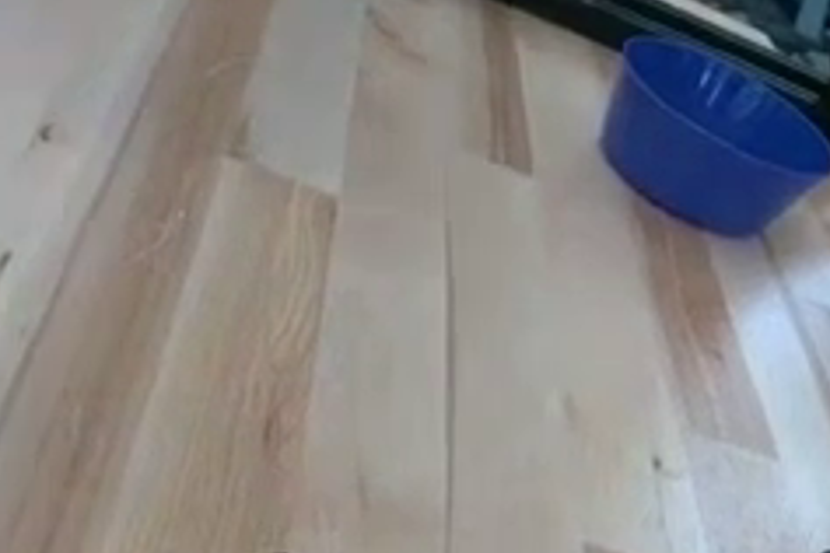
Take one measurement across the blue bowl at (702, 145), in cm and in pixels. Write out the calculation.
Actual size ~ 10.0 cm
Opposite edges: (618, 82), (793, 199)
Size in pixels = sqrt((793 - 618)**2 + (199 - 82)**2) = 211 px
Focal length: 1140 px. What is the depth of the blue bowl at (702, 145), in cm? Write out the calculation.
Depth = focal length * actual size / size in pixels = 1140 * 10.0 / 211 = 54.0 cm
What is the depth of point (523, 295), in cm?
43.3
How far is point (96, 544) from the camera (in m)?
0.265
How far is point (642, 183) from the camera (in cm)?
54.5
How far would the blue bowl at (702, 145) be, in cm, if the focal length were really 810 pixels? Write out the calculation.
Depth = focal length * actual size / size in pixels = 810 * 10.0 / 211 = 38.4 cm
